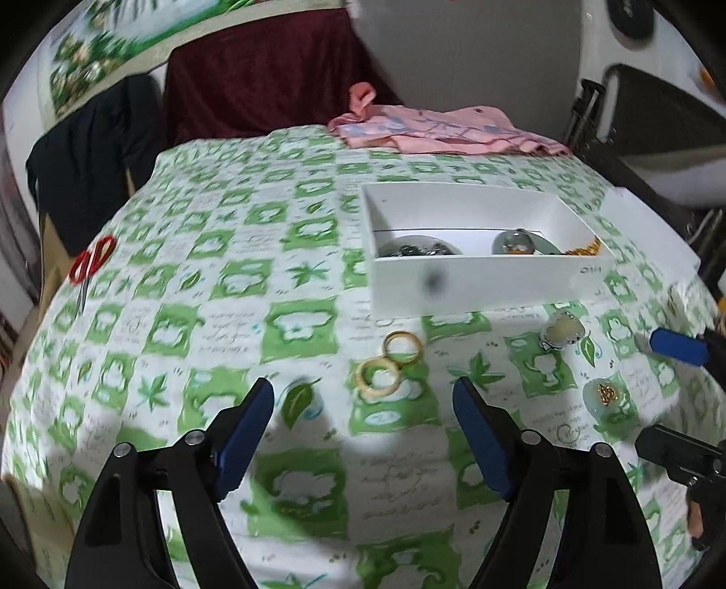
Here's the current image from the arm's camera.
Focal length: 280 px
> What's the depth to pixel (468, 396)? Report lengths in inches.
~3.8 in
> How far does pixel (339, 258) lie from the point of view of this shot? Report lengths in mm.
~200 mm
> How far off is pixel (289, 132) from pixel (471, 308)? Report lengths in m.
~0.486 m
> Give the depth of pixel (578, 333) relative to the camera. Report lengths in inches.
~5.8 in
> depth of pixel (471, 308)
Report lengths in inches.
~6.5 in
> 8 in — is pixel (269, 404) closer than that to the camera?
Yes
